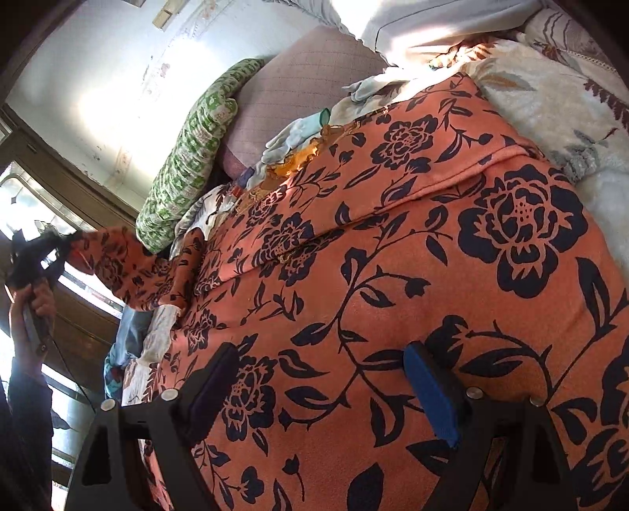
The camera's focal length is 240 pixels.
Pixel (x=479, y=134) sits 5 inches from the camera.
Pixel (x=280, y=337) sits 7 inches from the camera.
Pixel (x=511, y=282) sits 3 inches from the camera.
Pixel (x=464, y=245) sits 4 inches from the camera.
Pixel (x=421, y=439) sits 3 inches from the camera.
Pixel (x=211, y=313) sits 11 inches from the camera.
